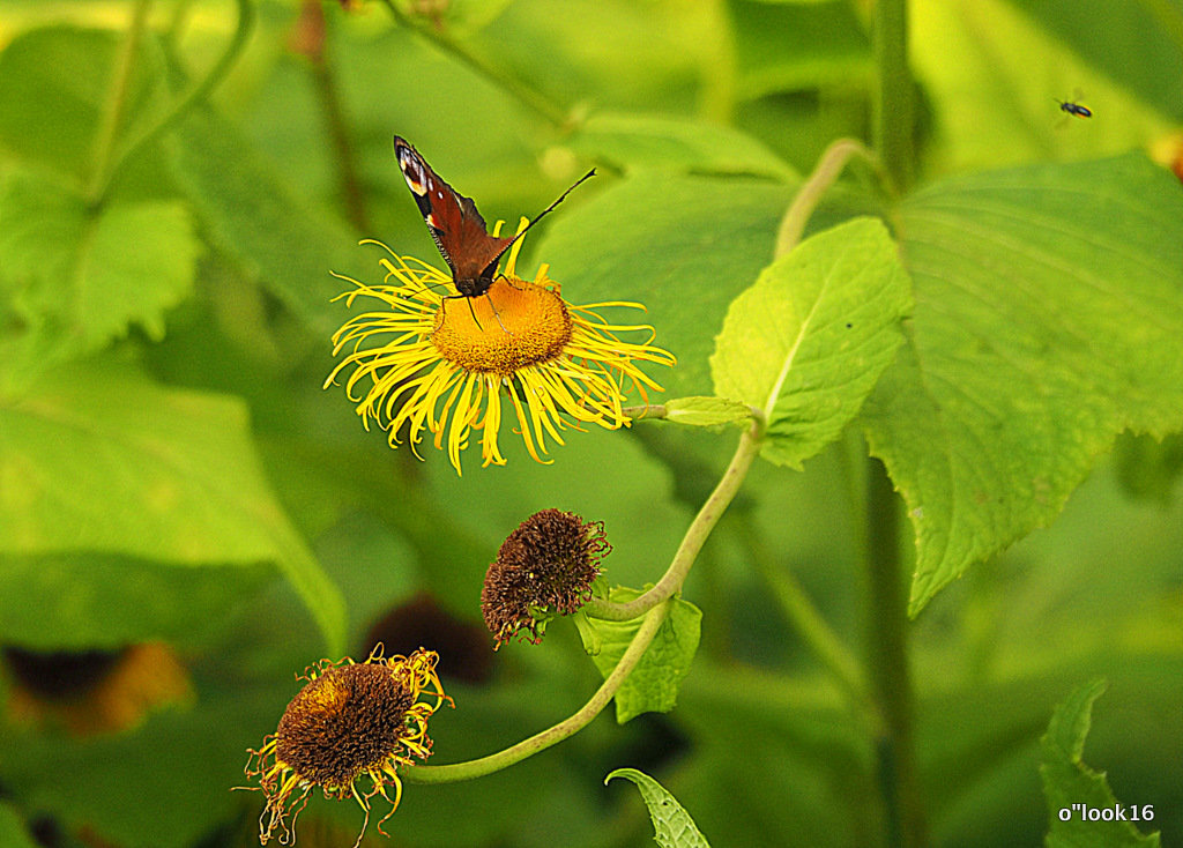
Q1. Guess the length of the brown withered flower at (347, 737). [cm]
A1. Roughly 4.2cm

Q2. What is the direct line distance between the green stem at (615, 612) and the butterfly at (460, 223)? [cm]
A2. Roughly 7.9cm

